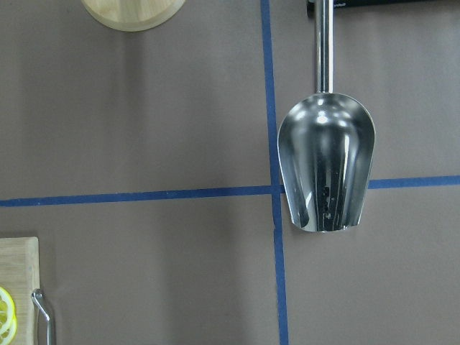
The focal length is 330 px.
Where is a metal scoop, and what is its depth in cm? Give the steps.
Pixel: (326, 134)
Edge pixels: (289, 112), (371, 121)
Size in pixels = √((371 - 289)² + (121 - 112)²) = 82 px
Physical size ≈ 8.0 cm
Distance from the camera = focal length · physical size / size in pixels = 330 · 8.0 / 82 = 32.2 cm
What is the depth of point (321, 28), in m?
0.326
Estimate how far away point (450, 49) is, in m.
0.363
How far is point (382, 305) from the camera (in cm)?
35.8
